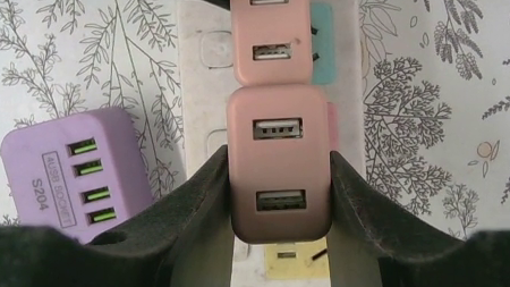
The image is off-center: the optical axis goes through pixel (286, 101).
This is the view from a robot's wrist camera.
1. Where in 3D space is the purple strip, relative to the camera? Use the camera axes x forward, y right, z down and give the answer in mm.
(193, -95, 31)
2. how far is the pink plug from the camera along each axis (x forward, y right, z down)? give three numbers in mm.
(112, -2, 7)
